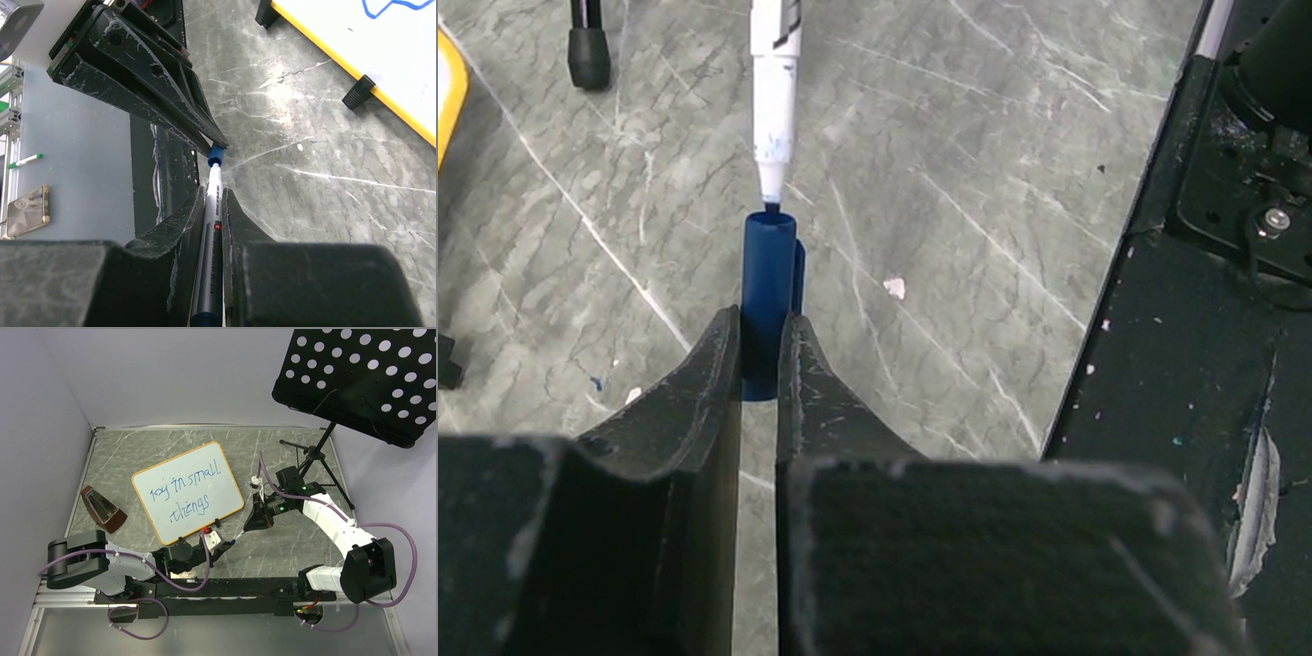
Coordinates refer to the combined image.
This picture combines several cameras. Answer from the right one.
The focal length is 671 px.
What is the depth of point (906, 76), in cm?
32.1
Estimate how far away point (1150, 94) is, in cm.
32.4
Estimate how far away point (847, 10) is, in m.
0.343
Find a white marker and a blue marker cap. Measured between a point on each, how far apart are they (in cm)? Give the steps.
White marker: pixel (773, 24), depth ≈ 12.7 cm
Blue marker cap: pixel (770, 264), depth ≈ 13.9 cm
Offset across the image ≈ 4.6 cm
Depth offset = 13.9 - 12.7 = 1.2 cm
Distance = √(offset across the image² + depth offset²) = √(4.6² + 1.2²) = 4.8 cm
